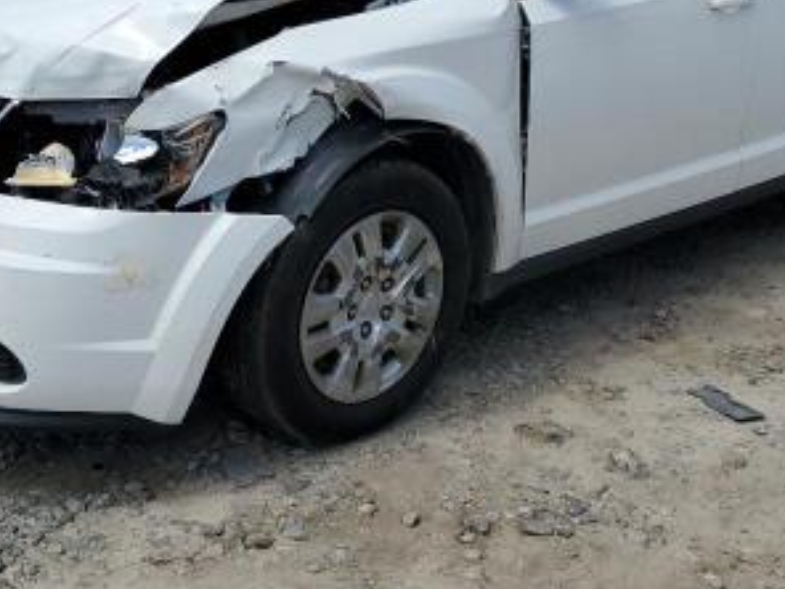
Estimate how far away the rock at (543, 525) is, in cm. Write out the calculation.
Edge pixels: (517, 523), (576, 526)
True span ≈ 14.6 cm
Span in the image = √((576 - 517)² + (526 - 523)²) = 59 px
Focal length ≈ 1480 px
Distance = focal length × true span / span in the image = 1480 × 14.6 / 59 = 366.2 cm
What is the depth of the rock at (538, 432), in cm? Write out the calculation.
Edge pixels: (515, 426), (569, 436)
True span ≈ 15.6 cm
Span in the image = √((569 - 515)² + (436 - 426)²) = 55 px
Distance = focal length × true span / span in the image = 1480 × 15.6 / 55 = 419.8 cm
